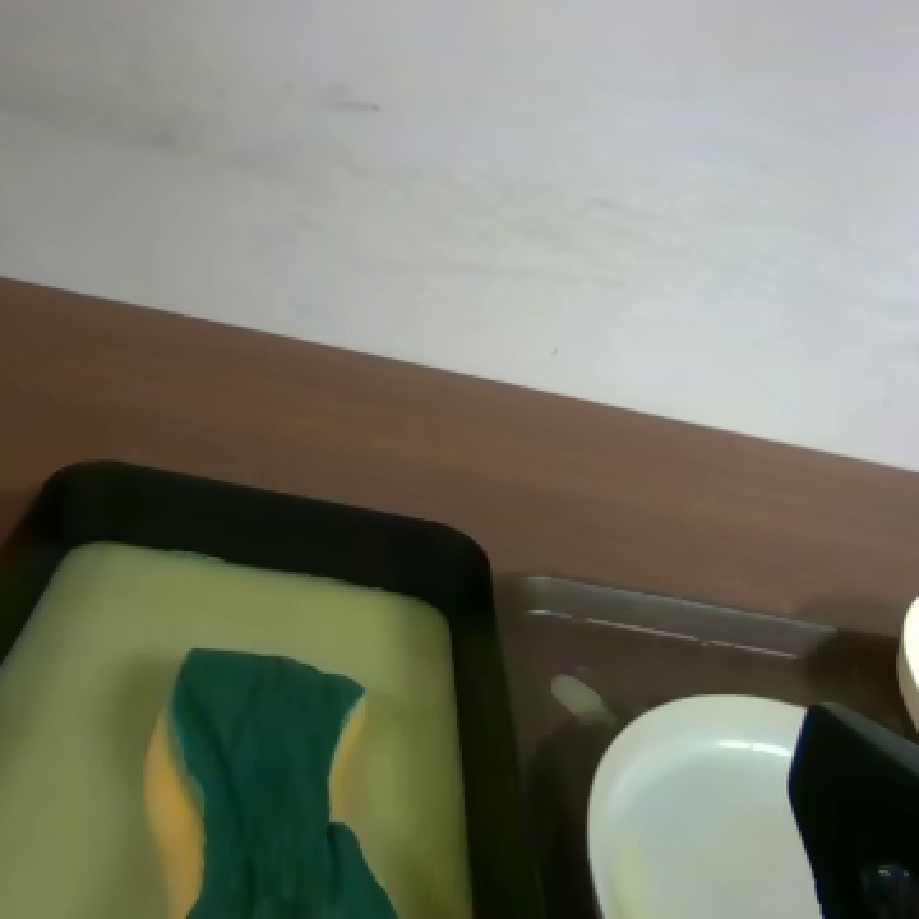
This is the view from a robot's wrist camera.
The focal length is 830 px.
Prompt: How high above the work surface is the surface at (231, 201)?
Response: 9.4 cm

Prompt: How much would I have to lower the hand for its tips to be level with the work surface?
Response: 16.8 cm

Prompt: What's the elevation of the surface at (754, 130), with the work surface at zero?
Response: 21.7 cm

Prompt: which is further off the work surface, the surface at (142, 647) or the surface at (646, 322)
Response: The surface at (646, 322)

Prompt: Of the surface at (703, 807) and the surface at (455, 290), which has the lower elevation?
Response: The surface at (703, 807)

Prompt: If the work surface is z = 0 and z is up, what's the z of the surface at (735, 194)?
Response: 17.6 cm

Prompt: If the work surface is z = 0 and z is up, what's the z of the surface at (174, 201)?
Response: 8.5 cm

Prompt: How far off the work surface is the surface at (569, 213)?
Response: 13.7 cm

